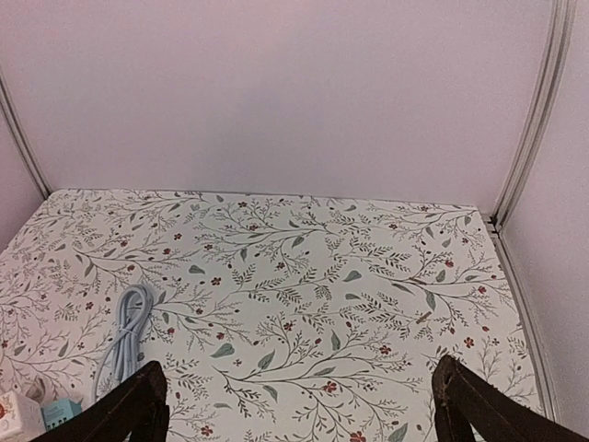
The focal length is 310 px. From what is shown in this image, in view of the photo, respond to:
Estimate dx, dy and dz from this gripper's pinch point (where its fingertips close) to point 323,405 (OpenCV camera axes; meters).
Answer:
(0.033, 0.174, 0.242)

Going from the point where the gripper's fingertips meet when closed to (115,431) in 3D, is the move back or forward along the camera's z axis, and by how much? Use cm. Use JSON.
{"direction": "back", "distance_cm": 3.5}

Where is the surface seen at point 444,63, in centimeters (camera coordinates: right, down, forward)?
(23.8, -25.0, 42.3)

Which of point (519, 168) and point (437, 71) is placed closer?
point (437, 71)

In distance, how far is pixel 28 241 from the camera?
1.873 ft

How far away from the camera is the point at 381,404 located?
0.33 metres

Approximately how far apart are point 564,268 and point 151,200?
82.0 cm

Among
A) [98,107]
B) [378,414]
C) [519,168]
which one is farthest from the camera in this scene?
[98,107]

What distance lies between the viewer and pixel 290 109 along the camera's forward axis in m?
0.52

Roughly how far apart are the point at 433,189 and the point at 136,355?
1.972 feet

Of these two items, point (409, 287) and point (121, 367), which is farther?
point (409, 287)

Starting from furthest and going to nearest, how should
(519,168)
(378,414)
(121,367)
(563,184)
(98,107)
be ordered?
1. (98,107)
2. (519,168)
3. (563,184)
4. (121,367)
5. (378,414)

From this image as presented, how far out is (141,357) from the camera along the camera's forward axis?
383 mm

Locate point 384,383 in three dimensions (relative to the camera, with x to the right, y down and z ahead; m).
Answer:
(0.112, 0.208, 0.350)

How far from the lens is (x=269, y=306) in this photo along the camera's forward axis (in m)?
0.45

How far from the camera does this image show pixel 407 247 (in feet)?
1.72

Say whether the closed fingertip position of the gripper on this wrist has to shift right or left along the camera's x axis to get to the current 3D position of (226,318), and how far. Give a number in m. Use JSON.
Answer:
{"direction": "left", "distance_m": 0.102}

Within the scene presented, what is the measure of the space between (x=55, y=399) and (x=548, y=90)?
3.024ft

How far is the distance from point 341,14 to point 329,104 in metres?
0.16

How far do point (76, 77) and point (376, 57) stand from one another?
594mm

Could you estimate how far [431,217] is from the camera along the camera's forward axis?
1.902 ft

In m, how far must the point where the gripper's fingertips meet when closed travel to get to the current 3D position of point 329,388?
0.31

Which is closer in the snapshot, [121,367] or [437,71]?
[121,367]

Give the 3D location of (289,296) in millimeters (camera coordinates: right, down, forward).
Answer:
(-9, 116, 463)

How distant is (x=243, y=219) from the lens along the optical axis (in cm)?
59.7

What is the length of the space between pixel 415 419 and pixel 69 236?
2.423ft

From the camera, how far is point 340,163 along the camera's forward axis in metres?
0.58
